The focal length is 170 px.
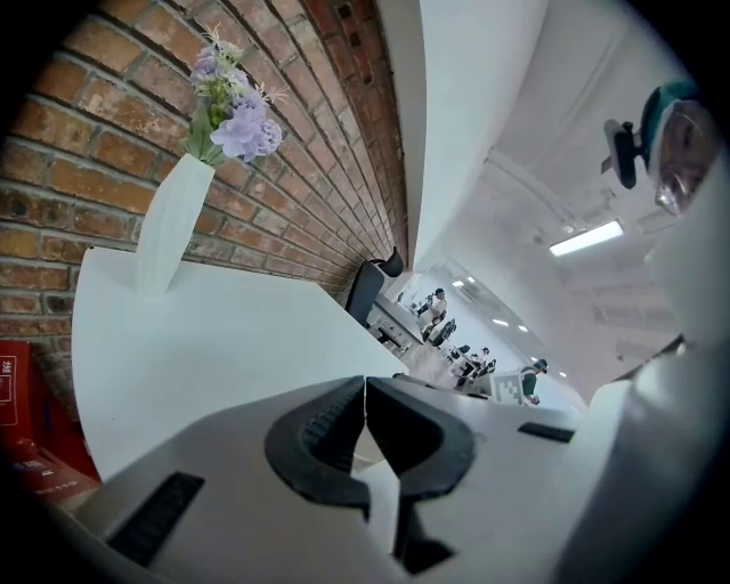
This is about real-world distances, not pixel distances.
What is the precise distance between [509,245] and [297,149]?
12.579ft

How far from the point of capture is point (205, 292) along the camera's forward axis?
0.278 metres

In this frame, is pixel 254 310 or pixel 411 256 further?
pixel 411 256

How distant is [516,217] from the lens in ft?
7.177

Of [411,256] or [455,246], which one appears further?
[455,246]

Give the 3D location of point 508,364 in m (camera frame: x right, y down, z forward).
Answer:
(4.797, 2.427, 4.567)

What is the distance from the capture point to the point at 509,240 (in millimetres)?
2697

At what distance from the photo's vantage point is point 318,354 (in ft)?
1.367

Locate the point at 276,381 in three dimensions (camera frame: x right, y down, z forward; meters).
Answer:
(-0.154, 0.156, 0.262)

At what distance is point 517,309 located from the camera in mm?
2758

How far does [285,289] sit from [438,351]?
233.30 inches

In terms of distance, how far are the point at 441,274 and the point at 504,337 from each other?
294.8 centimetres

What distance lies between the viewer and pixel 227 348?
23.5 cm

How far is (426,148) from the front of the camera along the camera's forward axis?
0.485m

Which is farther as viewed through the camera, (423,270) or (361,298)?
(423,270)

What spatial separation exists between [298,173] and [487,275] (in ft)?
11.782

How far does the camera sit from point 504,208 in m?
2.229

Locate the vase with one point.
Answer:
(169, 222)
